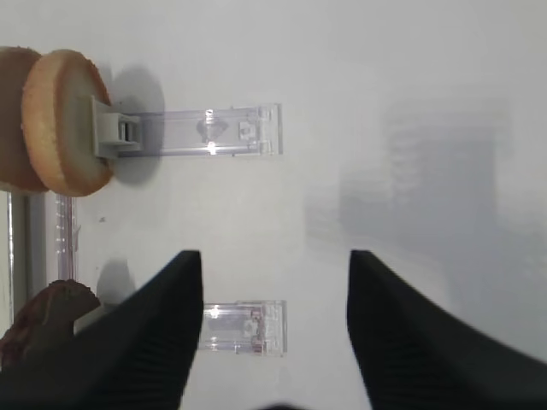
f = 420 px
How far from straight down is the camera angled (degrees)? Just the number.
8
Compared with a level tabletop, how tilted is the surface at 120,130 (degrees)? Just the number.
87
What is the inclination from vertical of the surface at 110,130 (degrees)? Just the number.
72
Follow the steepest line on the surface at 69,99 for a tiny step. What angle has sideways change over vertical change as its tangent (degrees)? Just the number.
6
